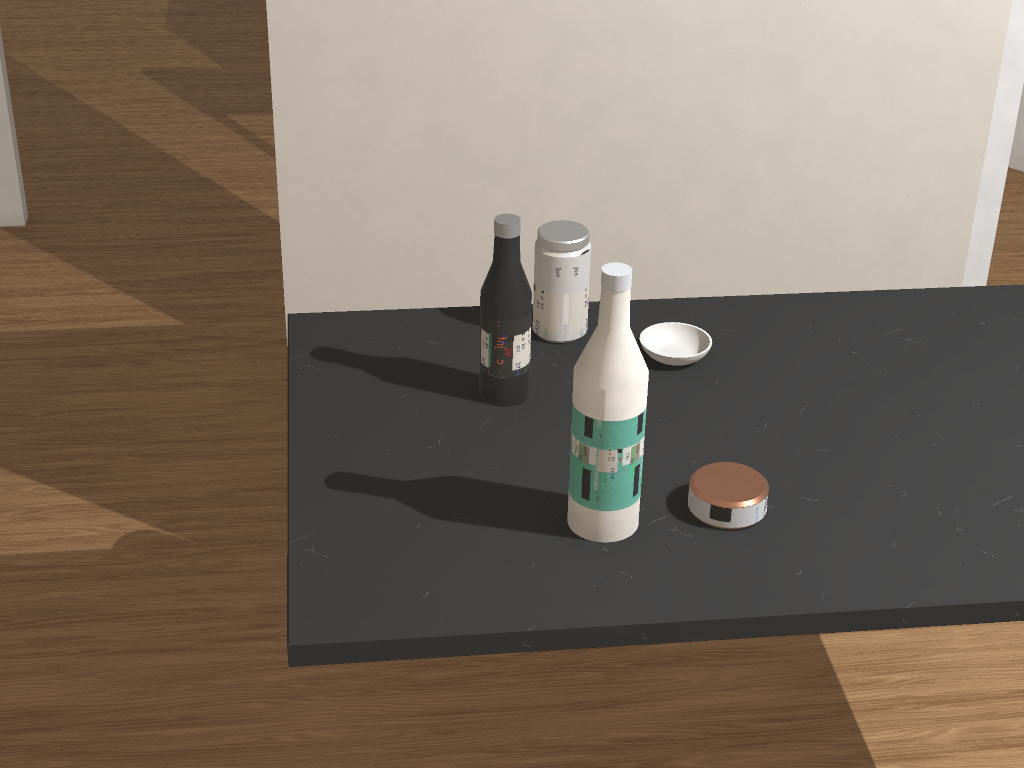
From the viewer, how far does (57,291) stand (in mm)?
3499

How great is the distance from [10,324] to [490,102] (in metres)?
1.516

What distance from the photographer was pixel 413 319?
83.96 inches

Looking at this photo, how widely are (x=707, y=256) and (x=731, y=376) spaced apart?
17.50 inches

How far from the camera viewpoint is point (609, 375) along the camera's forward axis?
5.329 ft

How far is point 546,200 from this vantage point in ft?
7.710

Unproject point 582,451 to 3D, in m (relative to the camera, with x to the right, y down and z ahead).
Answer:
(0.072, 0.069, 1.676)

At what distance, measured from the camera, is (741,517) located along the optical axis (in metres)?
1.733

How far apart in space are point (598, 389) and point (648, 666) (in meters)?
0.967

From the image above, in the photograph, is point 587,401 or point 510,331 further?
point 510,331

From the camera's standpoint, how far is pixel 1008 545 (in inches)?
68.06

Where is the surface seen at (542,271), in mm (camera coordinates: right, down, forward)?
(38, -140, 2038)

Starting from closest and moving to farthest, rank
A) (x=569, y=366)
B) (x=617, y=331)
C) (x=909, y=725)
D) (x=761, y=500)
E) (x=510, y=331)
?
(x=617, y=331), (x=761, y=500), (x=510, y=331), (x=569, y=366), (x=909, y=725)

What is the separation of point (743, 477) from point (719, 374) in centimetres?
28.1

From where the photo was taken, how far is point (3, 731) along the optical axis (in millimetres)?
2345

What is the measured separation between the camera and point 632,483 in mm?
1696

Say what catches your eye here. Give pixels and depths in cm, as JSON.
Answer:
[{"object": "jar", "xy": [561, 281], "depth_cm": 203.4}, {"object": "can", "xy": [728, 495], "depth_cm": 173.8}]
